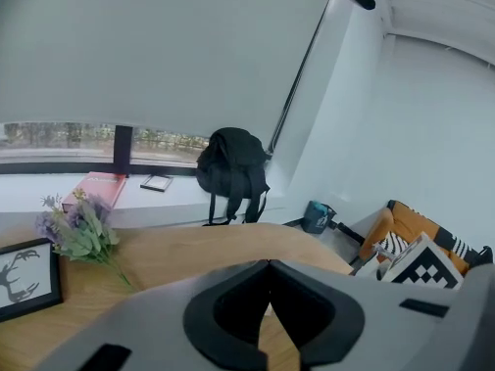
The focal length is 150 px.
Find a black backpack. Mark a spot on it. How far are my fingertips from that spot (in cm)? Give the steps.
Where the fingertips would meet: pixel (277, 259), depth: about 11.0 cm
Black backpack: pixel (230, 167), depth: about 68.3 cm
Forward = object depth - fingertip depth = 68.3 - 11.0 = 57.3 cm
Right of the fingertips: about -17.9 cm
Down from the fingertips: about -16.6 cm
Straight-line distance = sqrt(forward^2 + right^2 + down^2) = sqrt(57.3^2 + (-17.9)^2 + (-16.6)^2) = 62.3 cm
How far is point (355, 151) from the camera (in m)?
1.54
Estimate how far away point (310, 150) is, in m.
0.97
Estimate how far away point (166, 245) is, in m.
0.27
